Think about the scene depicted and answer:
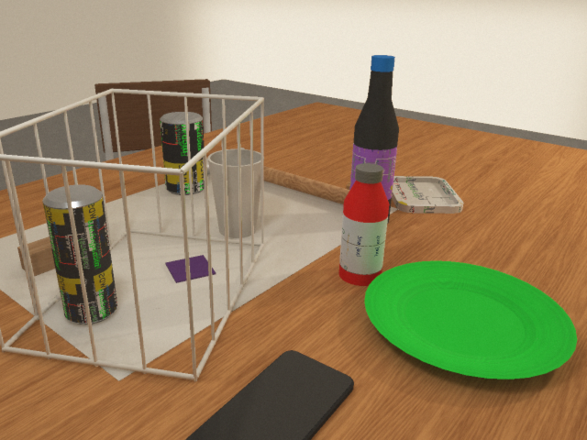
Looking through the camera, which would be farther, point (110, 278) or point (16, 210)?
point (110, 278)

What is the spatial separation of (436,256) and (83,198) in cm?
43.1

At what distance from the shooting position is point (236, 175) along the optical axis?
0.664 metres

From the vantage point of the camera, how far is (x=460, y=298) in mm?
585

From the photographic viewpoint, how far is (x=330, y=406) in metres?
0.427

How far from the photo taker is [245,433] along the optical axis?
0.399 meters

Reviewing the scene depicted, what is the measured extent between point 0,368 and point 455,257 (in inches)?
20.59

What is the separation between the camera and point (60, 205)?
471 millimetres

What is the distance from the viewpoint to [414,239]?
72.3 centimetres

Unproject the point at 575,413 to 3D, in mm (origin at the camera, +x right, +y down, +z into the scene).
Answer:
(232, 160, 439)

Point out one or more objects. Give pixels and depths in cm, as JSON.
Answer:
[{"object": "tile", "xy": [195, 269], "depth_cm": 63.0}, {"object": "cup", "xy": [234, 190], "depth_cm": 67.4}, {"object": "can", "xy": [179, 149], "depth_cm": 80.9}, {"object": "bottle", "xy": [364, 226], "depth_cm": 57.9}]

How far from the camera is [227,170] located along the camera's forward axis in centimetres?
66.1

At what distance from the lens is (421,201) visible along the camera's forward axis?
840 millimetres

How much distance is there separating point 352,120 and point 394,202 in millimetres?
531

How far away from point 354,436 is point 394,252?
12.45 inches

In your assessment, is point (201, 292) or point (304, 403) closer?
point (304, 403)

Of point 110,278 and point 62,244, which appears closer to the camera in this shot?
point 62,244

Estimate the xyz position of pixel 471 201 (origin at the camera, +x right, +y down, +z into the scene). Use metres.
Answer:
(0.287, -0.030, 0.853)
